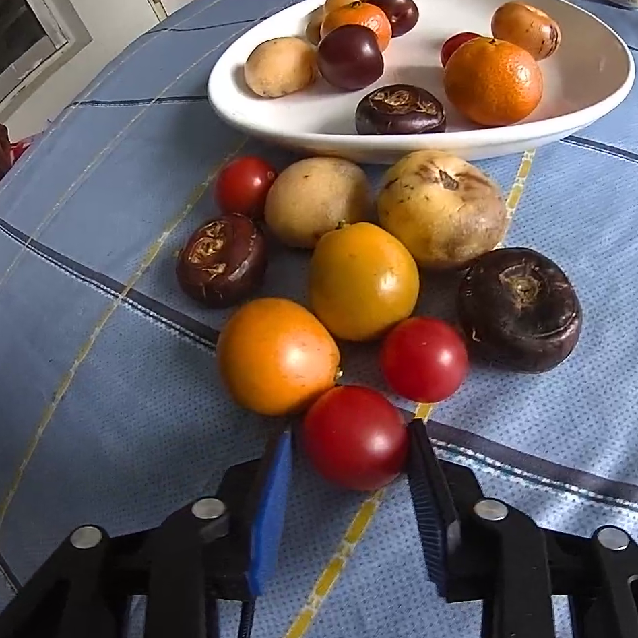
How far is the white oval bowl @ column 584, row 69 from where the picture was taken?
a: 13 in
b: 7 in
c: 4 in
Answer: b
From where this photo was taken, how far away is the red tomato @ column 354, row 437?
a: 2 in
b: 7 in
c: 13 in
d: 4 in
Answer: d
